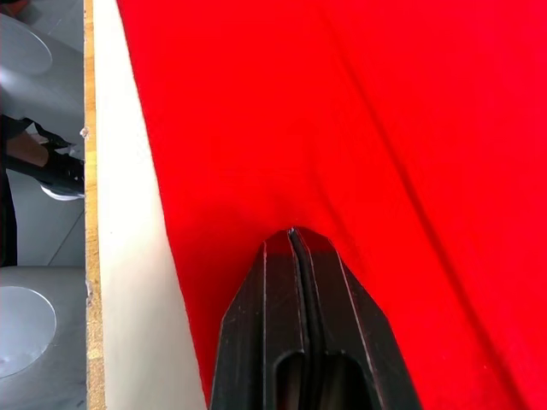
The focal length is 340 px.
**Question:** What distance is pixel x=418, y=289 from the camera at? (Unit: meters) Answer in a sentence.
**Answer:** In camera coordinates, pixel x=418, y=289 has a depth of 0.09 m.

**Question:** What distance is the hem at pixel x=164, y=205 from the camera at? (Unit: meters) Answer in a sentence.
**Answer:** In camera coordinates, the hem at pixel x=164, y=205 has a depth of 0.10 m.

**Question:** What distance is pixel x=282, y=20 from the camera at? (Unit: meters) Answer in a sentence.
**Answer:** In camera coordinates, pixel x=282, y=20 has a depth of 0.13 m.

